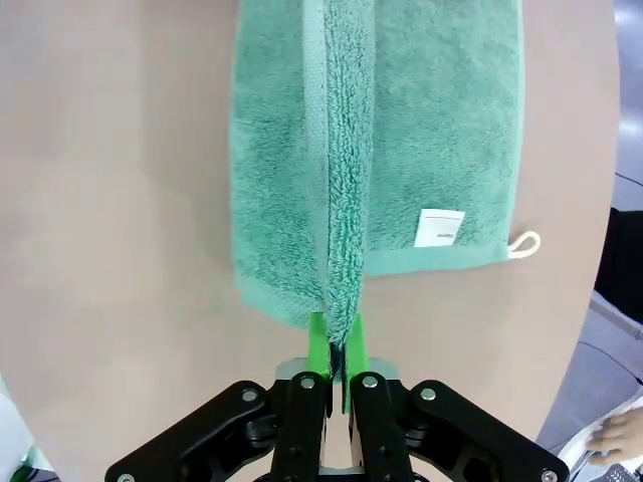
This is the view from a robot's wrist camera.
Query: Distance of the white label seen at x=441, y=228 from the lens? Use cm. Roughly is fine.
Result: ~25 cm.
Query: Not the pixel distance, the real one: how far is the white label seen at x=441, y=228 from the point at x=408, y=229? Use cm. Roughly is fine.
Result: ~3 cm.
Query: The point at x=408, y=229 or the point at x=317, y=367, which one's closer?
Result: The point at x=317, y=367.
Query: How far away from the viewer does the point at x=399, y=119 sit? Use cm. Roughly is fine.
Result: ~22 cm.
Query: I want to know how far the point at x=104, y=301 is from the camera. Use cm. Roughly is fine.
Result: ~22 cm.
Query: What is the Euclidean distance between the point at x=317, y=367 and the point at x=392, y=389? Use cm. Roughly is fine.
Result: ~3 cm.
